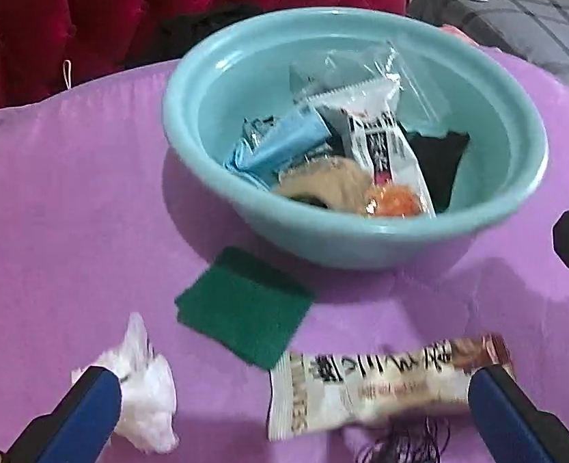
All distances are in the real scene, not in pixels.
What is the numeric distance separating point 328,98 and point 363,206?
10.0 cm

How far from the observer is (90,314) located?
26.3 centimetres

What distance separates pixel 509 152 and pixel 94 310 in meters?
0.31

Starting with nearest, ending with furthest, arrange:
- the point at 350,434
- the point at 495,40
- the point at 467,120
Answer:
the point at 350,434 → the point at 467,120 → the point at 495,40

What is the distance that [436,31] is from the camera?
13.19 inches

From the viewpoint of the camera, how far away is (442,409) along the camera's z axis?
0.702 ft

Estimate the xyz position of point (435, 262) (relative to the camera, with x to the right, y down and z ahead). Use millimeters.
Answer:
(111, 22, 295)

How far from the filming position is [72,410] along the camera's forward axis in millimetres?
83

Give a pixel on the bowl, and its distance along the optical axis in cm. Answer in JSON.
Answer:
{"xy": [518, 132], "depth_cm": 26.7}

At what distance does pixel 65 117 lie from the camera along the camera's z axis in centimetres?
39.7

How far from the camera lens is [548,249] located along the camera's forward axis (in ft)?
0.98

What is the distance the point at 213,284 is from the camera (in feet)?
0.89

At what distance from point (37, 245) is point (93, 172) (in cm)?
8.6

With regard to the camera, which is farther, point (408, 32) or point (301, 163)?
point (408, 32)

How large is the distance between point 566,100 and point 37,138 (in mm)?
619

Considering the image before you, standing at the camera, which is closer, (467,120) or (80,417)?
(80,417)

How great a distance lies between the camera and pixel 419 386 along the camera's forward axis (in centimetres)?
21.7

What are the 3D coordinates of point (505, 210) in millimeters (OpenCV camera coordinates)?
(117, -12, 202)
